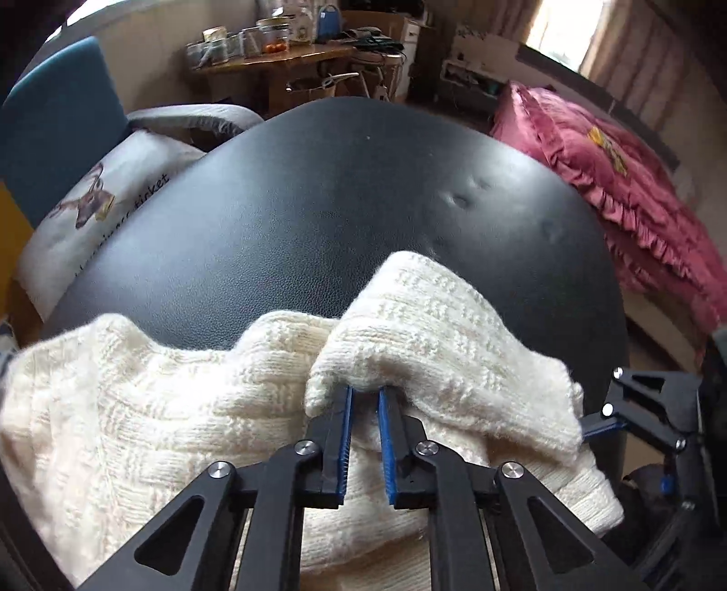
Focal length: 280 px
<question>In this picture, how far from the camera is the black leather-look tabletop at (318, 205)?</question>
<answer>roughly 238 mm</answer>
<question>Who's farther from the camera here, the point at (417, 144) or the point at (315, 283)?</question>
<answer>the point at (417, 144)</answer>
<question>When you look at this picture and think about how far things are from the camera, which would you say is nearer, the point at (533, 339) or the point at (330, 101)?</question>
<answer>the point at (533, 339)</answer>
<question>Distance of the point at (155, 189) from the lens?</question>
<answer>roughly 410 mm</answer>
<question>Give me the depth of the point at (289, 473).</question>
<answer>roughly 63 mm</answer>
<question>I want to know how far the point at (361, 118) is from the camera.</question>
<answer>roughly 348 mm</answer>
